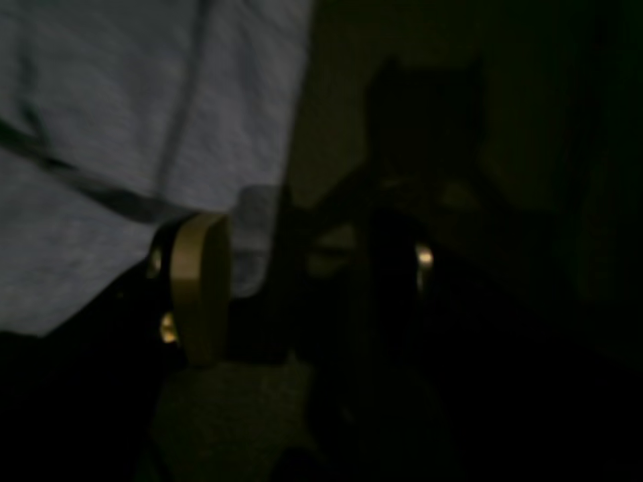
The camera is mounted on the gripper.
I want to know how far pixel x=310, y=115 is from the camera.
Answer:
14.4 cm.
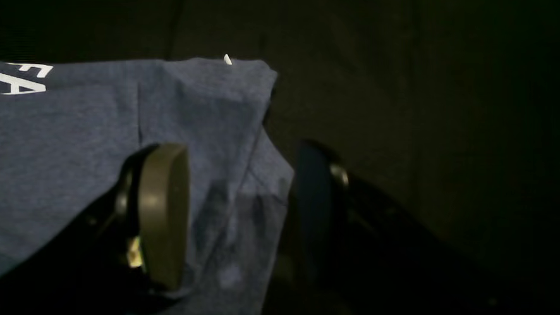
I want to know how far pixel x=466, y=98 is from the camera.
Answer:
35.2 cm.
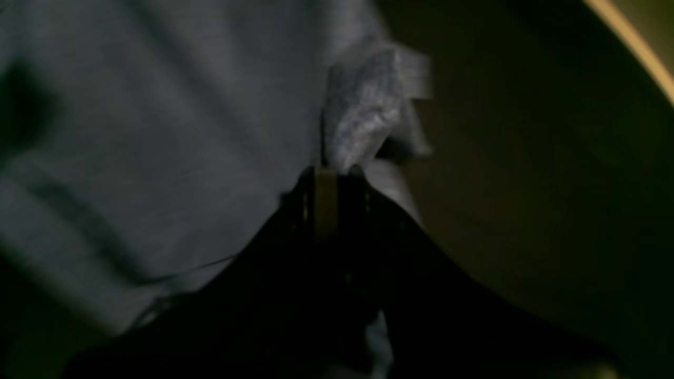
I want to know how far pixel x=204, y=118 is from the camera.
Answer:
19.7 cm.
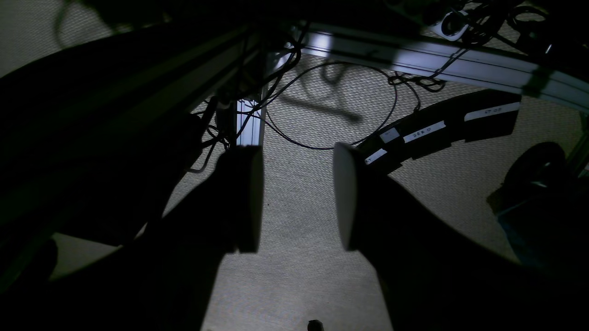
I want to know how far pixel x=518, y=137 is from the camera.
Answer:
61.3 cm.
